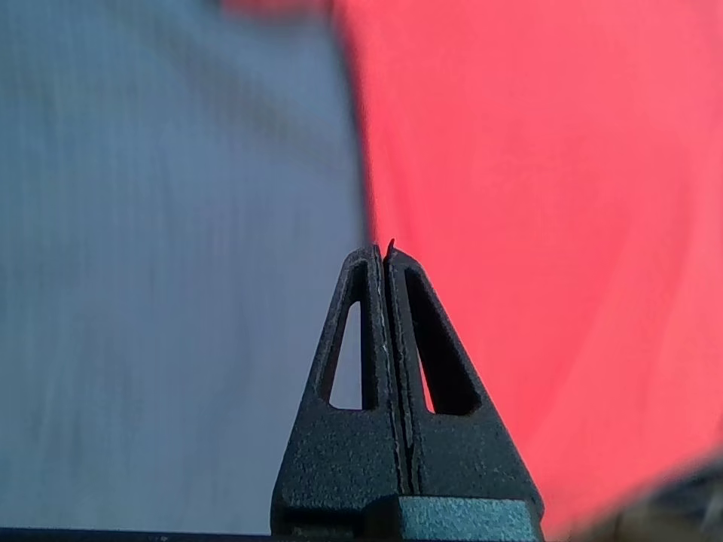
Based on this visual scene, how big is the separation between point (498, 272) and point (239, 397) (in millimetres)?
189

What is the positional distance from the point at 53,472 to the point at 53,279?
77 millimetres

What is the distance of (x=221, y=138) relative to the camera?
0.223 m

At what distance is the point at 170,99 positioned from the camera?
0.688 ft

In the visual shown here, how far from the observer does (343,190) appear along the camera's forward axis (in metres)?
0.260

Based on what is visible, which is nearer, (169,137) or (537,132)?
(169,137)

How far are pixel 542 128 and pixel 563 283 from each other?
0.114m

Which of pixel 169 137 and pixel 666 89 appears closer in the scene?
pixel 169 137

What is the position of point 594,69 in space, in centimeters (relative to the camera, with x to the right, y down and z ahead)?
(18.0, -15.6, 38.9)

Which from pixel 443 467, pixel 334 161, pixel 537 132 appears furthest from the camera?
pixel 537 132

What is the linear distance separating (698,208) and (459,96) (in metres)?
0.317

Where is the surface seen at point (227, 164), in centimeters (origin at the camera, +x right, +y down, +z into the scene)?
(-6.3, -4.9, 22.5)

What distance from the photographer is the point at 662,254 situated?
0.450 m

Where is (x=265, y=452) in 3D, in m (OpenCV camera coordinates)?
(-0.047, 0.089, 0.235)

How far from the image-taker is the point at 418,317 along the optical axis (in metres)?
0.104

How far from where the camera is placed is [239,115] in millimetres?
227

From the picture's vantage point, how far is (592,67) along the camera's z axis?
38.8 cm

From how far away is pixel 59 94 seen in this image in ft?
0.612

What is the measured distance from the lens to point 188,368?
0.706 ft

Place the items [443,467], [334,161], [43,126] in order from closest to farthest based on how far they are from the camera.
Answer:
[443,467]
[43,126]
[334,161]

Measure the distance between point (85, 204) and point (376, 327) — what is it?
155 mm

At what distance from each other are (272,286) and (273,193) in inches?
1.78

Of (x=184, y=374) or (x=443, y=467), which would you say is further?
(x=184, y=374)
